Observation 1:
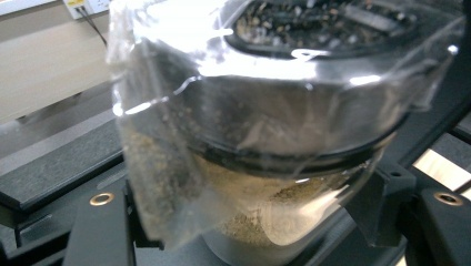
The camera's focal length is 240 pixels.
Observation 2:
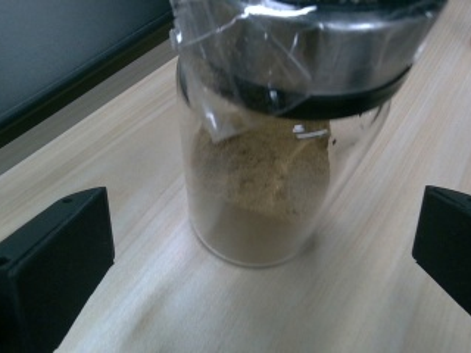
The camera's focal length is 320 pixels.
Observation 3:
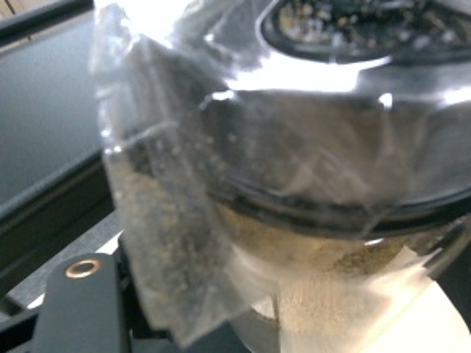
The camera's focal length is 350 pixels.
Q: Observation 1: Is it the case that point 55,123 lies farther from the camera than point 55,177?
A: Yes
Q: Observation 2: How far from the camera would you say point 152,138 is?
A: It's about 0.19 m away.
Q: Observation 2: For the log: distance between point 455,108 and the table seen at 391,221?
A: About 0.12 m apart.
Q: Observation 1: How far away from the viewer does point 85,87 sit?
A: The camera is 1.81 m from point 85,87.
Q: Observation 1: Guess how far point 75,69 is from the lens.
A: 1.71 m, roughly.
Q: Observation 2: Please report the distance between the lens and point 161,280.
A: About 0.14 m from the camera.
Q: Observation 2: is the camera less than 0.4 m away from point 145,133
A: Yes
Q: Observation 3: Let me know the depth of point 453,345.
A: Maybe 0.37 m.
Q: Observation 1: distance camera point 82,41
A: 1.65 m, roughly.
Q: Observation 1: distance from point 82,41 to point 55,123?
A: About 0.60 m, straight-line.
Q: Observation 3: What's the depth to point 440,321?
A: It's about 0.39 m away.
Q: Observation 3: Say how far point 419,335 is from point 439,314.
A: I'd say 0.04 m.
